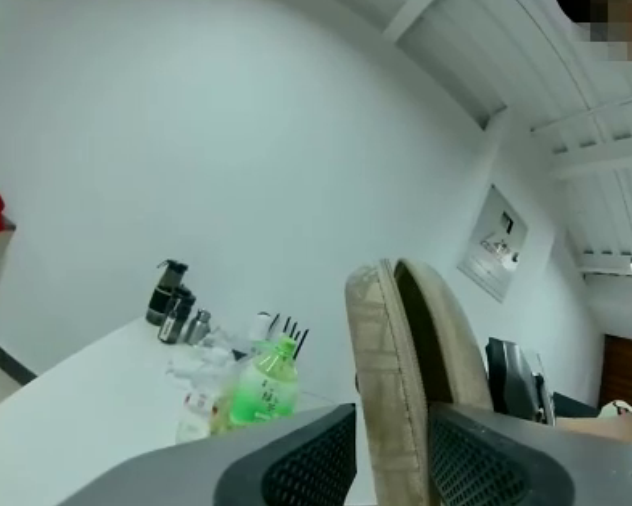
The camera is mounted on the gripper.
<question>Give me the range from the camera to the surface at (324,95). Tell me briefly.</question>
<answer>I'd estimate 1.209 metres.</answer>
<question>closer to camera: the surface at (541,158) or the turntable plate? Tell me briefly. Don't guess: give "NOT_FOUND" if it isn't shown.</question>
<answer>NOT_FOUND</answer>
<question>Locate the case and estimate the distance from the camera (m). Don't guess: give "NOT_FOUND" if it isn't shown.</question>
<answer>(401,392), 0.092 metres</answer>
